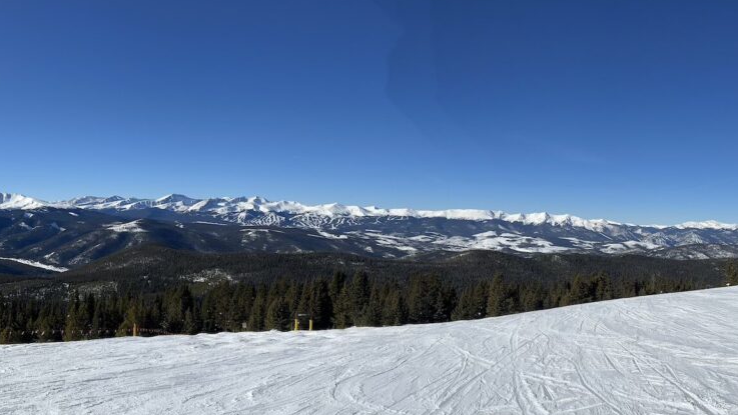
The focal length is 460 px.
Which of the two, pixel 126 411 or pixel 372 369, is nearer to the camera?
pixel 126 411

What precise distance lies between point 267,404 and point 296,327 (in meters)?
13.7

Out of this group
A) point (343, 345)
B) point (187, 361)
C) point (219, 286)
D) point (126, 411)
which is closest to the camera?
point (126, 411)

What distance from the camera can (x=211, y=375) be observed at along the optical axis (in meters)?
9.56

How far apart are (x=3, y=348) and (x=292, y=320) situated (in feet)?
129

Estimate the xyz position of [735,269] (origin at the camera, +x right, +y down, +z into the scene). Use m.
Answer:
(49.18, 8.64, 63.70)

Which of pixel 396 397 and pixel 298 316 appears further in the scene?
pixel 298 316

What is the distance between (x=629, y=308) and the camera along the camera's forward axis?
1888 centimetres

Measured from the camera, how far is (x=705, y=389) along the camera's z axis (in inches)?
283

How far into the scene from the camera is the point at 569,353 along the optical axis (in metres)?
10.7

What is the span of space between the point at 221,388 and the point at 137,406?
1545mm

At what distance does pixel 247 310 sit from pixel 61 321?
2468cm

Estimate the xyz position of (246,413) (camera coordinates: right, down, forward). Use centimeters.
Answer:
(-188, 318, 684)

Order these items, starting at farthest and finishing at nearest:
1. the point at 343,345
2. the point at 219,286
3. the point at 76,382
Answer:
the point at 219,286, the point at 343,345, the point at 76,382

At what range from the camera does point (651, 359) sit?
9.48 metres

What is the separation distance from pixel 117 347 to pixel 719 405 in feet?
48.9

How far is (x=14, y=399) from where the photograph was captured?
7629mm

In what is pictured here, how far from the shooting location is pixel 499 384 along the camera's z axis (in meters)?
8.23

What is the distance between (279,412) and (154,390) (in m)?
2.97

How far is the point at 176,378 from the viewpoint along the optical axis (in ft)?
30.4

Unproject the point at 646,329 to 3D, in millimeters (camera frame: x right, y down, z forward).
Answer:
(7919, 3562, 13406)

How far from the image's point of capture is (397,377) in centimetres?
910
